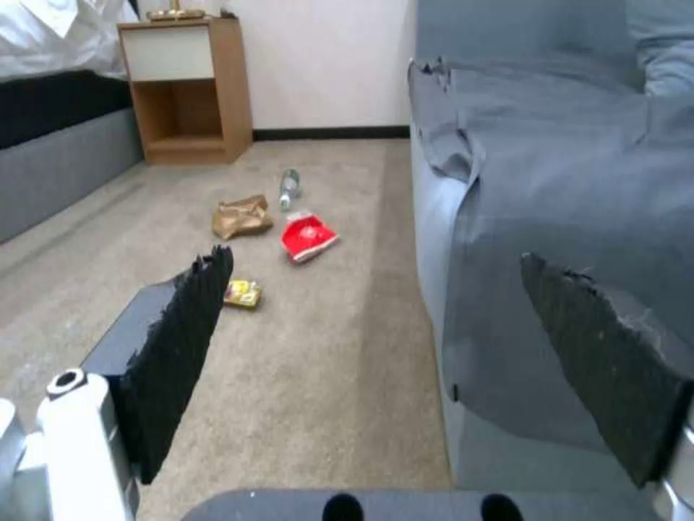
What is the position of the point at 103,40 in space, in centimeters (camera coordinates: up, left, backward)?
(63.7, 93.5, -133.7)

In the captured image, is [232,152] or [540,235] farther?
[232,152]

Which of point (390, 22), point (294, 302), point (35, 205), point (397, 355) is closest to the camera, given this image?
point (397, 355)

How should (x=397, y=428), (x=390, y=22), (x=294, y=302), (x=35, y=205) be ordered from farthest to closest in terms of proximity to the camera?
(x=390, y=22) > (x=35, y=205) > (x=294, y=302) > (x=397, y=428)

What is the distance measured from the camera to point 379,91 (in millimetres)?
1696

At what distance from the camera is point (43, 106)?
1.192m

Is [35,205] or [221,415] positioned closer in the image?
[221,415]

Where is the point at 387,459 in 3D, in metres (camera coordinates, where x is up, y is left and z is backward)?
(-0.210, -0.057, -0.498)

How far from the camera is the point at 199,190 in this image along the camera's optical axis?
1.328 metres

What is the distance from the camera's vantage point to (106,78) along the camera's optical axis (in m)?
1.459

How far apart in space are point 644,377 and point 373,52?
68.48 inches

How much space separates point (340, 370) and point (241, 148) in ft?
4.240

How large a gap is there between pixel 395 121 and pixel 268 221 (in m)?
0.936

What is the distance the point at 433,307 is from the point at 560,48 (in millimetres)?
1414

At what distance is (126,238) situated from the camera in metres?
1.045

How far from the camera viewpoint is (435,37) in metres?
1.447

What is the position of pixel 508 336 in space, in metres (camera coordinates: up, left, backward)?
(-0.049, -0.139, -0.303)

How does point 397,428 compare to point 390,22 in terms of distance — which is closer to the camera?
point 397,428

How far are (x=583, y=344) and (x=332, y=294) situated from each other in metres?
0.712

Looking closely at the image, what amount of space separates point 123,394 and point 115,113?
5.801 ft

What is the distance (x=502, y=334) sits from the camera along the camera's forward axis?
0.304m

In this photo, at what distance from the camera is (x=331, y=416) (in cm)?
55.4

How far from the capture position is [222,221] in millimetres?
1019
